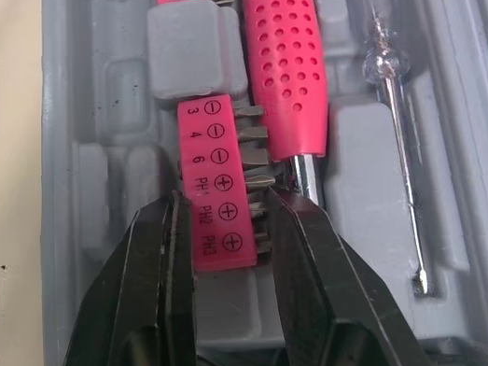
Prompt: Please, the length of the pink bit strip at (212, 161)? Give it in centimetres.
Response: Based on the photo, the length of the pink bit strip at (212, 161) is estimated at 4.7 cm.

Prompt: What width must the gripper clear to close on the pink bit strip at (212, 161)? Give it in centimetres.
Response: The true width of the pink bit strip at (212, 161) is 1.6 cm.

Prompt: The pink perforated handle at (282, 58) — depth? Give it in centimetres.
Response: The depth of the pink perforated handle at (282, 58) is 10.3 cm.

Prompt: What depth does the camera see the pink bit strip at (212, 161) at? Give it in centimetres.
Response: The z-distance from the camera to the pink bit strip at (212, 161) is 9.7 cm.

